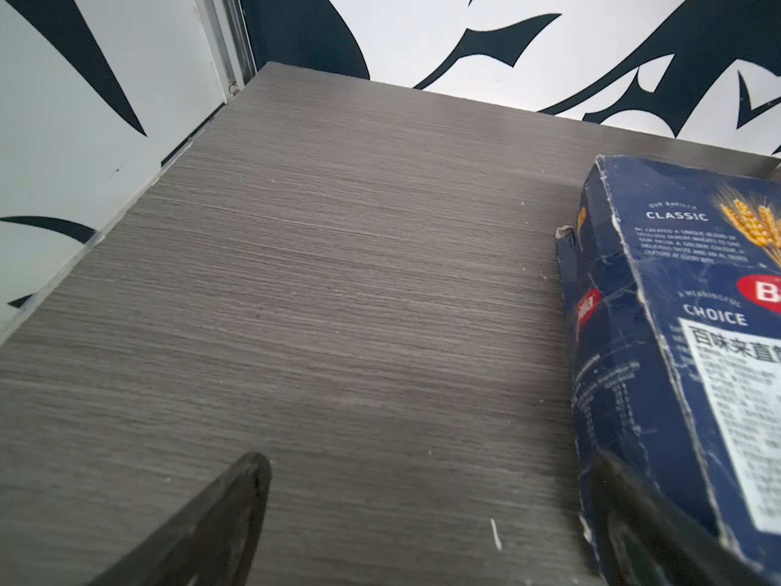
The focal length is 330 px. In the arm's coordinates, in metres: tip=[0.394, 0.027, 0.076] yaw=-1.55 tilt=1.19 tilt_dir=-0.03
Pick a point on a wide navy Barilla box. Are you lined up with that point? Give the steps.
Wide navy Barilla box: pixel (723, 279)
Going straight down, the gripper lands at: (405, 515)
Error right in the picture ≈ 0.133 m
Error up in the picture ≈ 0.072 m
Picture right, in the arm's axes = (cos(yaw), sin(yaw)) = (cos(-1.55), sin(-1.55)) = (0.021, -1.000)
Picture up, in the arm's axes = (-sin(yaw), cos(yaw)) = (1.000, 0.021)
Move = error right * picture right + error up * picture up = 0.133 * (0.021, -1.000) + 0.072 * (1.000, 0.021) = (0.075, -0.131) m
Goal = tip + move = (0.394, 0.027) + (0.075, -0.131) = (0.469, -0.104) m
Length of the move = sqrt(0.075^2 + (-0.131)^2) = 0.151 m
Lined up (within 0.02 m)? 0.151 >= 0.02, so no
